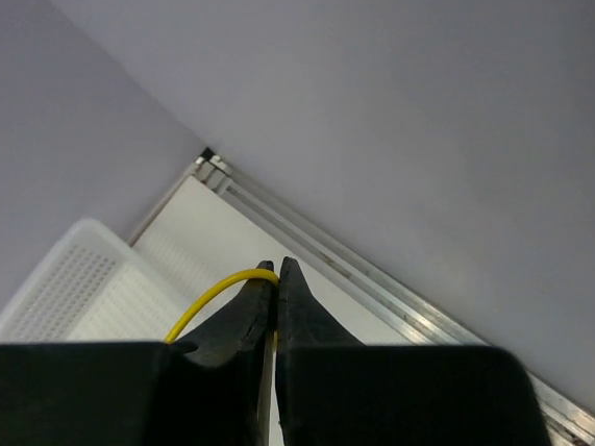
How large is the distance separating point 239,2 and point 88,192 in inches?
17.89

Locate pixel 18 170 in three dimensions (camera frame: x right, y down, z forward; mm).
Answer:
(-342, -65, 495)

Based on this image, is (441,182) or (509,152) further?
(441,182)

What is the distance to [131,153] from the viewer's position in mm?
609

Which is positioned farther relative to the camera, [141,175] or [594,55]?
[141,175]

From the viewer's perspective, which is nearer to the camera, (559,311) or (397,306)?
(559,311)

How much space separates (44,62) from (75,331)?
0.421 metres

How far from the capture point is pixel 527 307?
1.136 ft

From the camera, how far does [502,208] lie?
0.240 meters

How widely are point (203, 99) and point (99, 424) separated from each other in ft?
1.462

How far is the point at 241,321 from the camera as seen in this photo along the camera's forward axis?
0.294ft

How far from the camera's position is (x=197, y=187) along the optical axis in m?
0.695

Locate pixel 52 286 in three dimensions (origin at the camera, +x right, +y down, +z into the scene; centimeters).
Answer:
(-36.5, 9.4, 60.7)

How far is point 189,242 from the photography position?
0.662m

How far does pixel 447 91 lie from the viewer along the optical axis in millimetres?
184

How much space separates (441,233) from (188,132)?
475 mm

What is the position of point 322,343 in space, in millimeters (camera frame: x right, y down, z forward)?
(5, 22, 77)

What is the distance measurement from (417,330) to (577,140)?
1.301 ft

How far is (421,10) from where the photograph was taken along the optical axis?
0.505 ft

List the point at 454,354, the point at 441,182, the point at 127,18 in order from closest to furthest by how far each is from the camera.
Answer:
the point at 454,354
the point at 441,182
the point at 127,18

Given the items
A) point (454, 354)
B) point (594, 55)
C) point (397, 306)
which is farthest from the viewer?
point (397, 306)

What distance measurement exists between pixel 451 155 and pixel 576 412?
37.9 cm

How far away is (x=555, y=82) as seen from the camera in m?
0.145
